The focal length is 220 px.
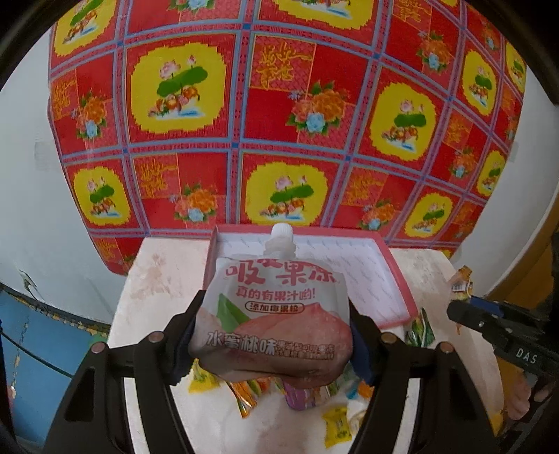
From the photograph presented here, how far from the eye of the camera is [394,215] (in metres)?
0.336

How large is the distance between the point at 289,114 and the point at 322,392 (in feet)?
1.011

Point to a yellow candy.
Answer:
(337,423)

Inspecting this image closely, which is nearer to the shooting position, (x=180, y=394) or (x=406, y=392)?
(x=406, y=392)

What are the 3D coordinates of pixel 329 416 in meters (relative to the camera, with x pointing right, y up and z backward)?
(0.058, -0.177, -0.151)

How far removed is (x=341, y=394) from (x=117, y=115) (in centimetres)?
42.5

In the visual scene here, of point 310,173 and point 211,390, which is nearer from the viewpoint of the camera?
point 211,390

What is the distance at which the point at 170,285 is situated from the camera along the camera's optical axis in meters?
0.262

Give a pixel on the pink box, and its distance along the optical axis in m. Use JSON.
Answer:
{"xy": [395, 272], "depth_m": 0.298}

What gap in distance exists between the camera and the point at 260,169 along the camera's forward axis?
10.56 inches

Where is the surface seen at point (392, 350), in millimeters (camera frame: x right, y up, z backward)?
(47, -43, -64)

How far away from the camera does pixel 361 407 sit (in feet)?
0.554

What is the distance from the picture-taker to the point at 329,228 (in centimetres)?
34.4

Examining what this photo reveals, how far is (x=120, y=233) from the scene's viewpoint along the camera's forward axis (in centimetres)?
31.0

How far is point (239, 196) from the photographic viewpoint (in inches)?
11.53

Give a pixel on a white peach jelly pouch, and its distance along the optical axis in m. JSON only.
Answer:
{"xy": [276, 300], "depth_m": 0.093}

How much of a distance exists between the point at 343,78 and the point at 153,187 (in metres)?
0.284

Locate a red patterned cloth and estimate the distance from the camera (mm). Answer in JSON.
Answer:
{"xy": [280, 105], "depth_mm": 210}

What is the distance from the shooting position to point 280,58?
0.555 feet

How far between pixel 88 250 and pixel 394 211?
2.035ft

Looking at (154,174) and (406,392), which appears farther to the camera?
(154,174)
